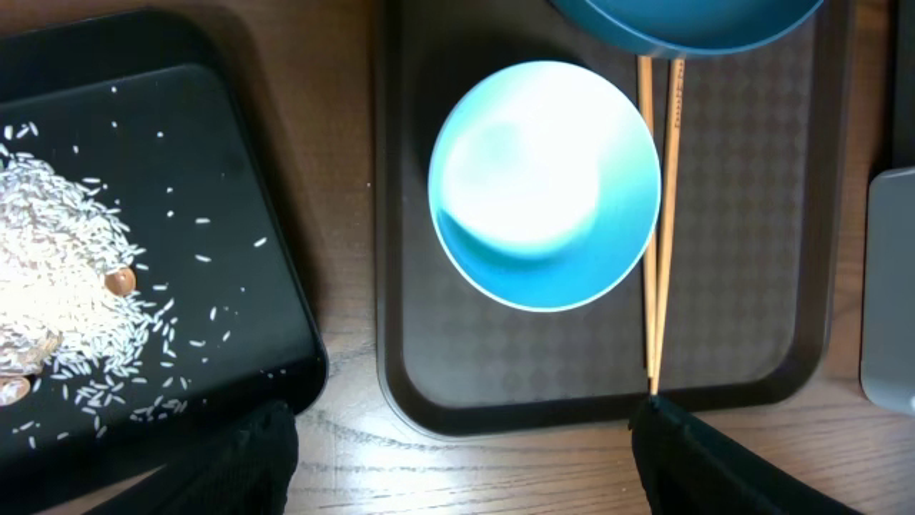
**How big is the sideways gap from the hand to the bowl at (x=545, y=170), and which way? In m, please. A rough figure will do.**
Right by 0.05 m.

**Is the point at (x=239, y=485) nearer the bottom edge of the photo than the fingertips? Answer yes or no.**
Yes.

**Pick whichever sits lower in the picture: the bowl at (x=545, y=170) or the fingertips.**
The fingertips.

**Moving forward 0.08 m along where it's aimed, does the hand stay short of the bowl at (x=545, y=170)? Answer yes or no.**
Yes.

